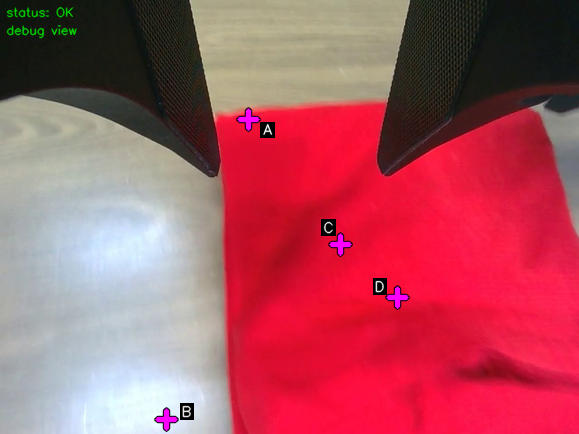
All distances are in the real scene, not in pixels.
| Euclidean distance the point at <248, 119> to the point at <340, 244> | 3.8 inches. |
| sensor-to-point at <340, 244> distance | 7.4 inches. |
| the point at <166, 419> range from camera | 6.6 inches. |
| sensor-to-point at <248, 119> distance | 8.7 inches. |
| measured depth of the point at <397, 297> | 7.5 inches. |
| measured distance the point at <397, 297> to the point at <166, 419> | 5.1 inches. |
